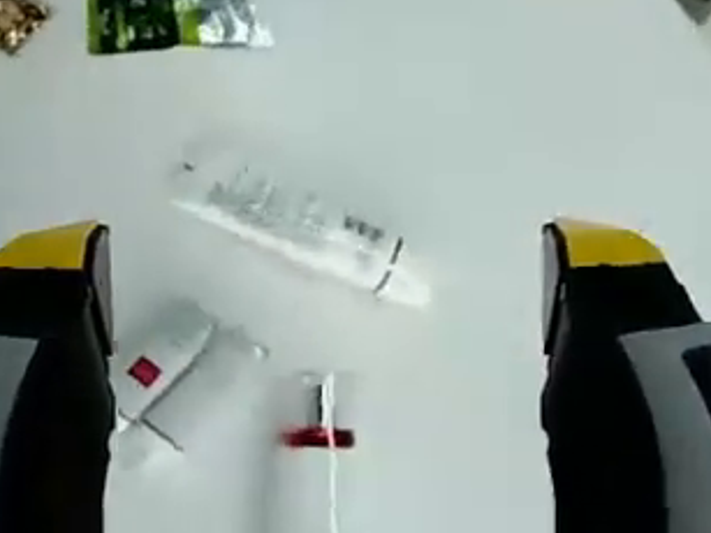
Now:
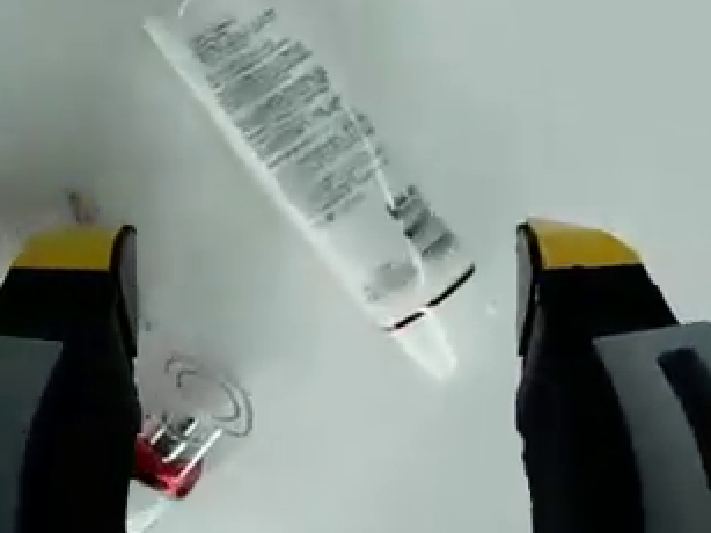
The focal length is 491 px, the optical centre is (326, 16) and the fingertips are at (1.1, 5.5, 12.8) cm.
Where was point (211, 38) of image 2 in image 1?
[217, 192]
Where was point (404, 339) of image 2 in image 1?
[390, 287]
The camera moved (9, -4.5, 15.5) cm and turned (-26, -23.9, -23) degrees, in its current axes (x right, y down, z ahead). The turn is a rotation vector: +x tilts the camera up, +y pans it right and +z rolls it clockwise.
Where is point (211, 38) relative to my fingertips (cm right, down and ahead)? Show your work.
Same point in image 1: (217, 192)
Lens distortion: too large to triangulate
Estimated depth ≈ 17.8 cm
Right of the camera = (x - centre x) · depth / focal length = (211 - 326) · 17.8 / 491 = -4.2 cm
Down from the camera = (y - centre y) · depth / focal length = (38 - 16) · 17.8 / 491 = 0.8 cm
Offset = (right, down, depth) - fingertips = (-4.2, 0.8, 17.8) - (1.1, 5.5, 12.8) = (-5.3, -4.7, 5.0) cm
Is that point where the fingertips would close? no
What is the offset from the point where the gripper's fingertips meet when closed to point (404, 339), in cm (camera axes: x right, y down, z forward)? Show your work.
Same point in image 1: (390, 287)
Lens distortion: large, but it mostly cancels out here
Corrected for the turn = (390, 287) rotated by (26, 23.9, 23) degrees = (524, 100)
Parallax in y = 100 - 339 = -239 px
Pixels from centre = 100 - 16 = 84 px
Depth = (focal length · move down - pixels from centre · move ahead) / parallax = (491 · (-4.5) - 84 · 15.5) / (-239) = (-2209.5 - 1302) / (-239) = -3511.5 / (-239) = 14.7 cm
Right of the camera ≈ 2.8 cm
Down from the camera ≈ 11.6 cm
Offset = (right, down, depth) - fingertips = (2.8, 11.6, 14.7) - (1.1, 5.5, 12.8) = (1.7, 6.1, 1.9) cm
Is that point where the fingertips would close? no
